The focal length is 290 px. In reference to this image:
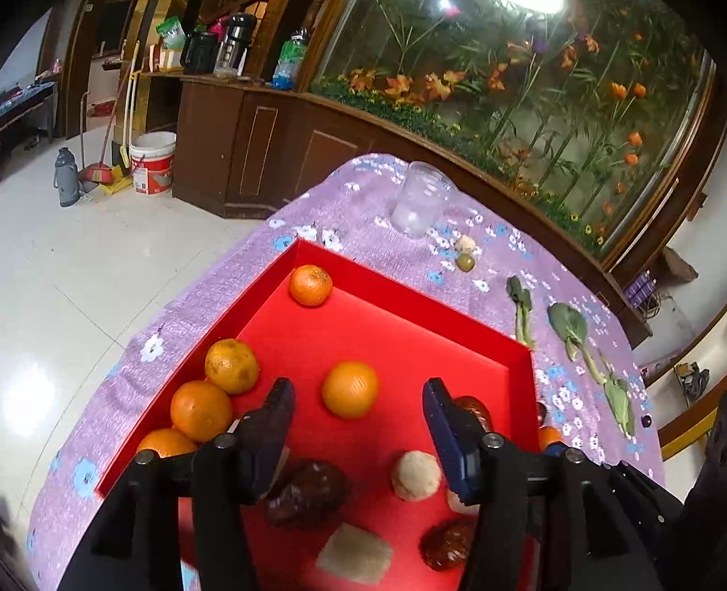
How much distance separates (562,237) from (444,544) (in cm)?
147.9

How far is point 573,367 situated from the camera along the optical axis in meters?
0.34

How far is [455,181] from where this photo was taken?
3.870 feet

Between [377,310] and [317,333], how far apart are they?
2.44 inches

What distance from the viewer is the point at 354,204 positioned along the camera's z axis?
1.222 ft

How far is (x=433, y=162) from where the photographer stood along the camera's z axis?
1.15m

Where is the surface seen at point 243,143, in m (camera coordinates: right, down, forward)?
(-0.568, -0.734, 1.156)

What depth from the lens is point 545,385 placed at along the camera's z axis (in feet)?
0.91

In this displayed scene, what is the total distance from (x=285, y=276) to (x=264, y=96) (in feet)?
4.04

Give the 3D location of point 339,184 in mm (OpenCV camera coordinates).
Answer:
(-35, -163, 399)

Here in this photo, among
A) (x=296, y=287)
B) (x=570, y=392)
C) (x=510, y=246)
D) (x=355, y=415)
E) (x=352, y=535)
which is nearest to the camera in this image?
(x=352, y=535)

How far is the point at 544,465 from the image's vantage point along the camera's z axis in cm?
6.4

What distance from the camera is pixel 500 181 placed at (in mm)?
1160

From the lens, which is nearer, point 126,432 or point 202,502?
point 202,502

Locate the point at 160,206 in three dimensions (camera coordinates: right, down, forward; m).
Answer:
(-1.144, -0.517, 1.281)

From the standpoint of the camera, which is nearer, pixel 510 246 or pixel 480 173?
pixel 510 246

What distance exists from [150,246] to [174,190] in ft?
1.51

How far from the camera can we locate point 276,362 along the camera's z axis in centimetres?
18.6

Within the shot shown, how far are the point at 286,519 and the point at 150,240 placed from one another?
1.49 m

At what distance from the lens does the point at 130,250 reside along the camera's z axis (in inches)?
40.40

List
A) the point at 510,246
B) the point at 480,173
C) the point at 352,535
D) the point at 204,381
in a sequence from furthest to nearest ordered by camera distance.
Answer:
the point at 480,173, the point at 510,246, the point at 204,381, the point at 352,535

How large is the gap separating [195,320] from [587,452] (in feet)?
1.44
